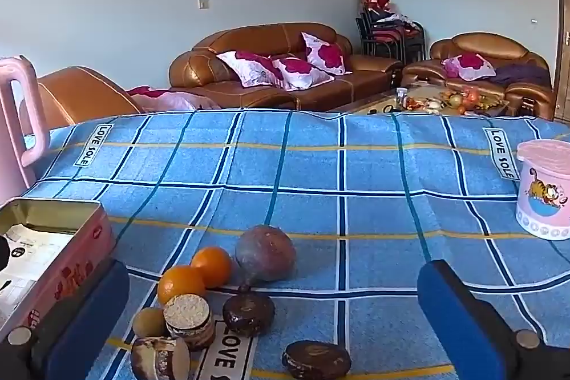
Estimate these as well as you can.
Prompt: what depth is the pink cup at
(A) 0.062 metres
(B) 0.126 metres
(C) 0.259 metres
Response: (C)

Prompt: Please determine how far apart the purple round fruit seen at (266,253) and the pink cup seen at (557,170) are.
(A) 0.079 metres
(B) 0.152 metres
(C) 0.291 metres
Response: (C)

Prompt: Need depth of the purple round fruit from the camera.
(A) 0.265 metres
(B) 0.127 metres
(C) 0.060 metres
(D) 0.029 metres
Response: (A)

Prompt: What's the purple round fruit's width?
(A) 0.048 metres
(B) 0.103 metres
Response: (A)

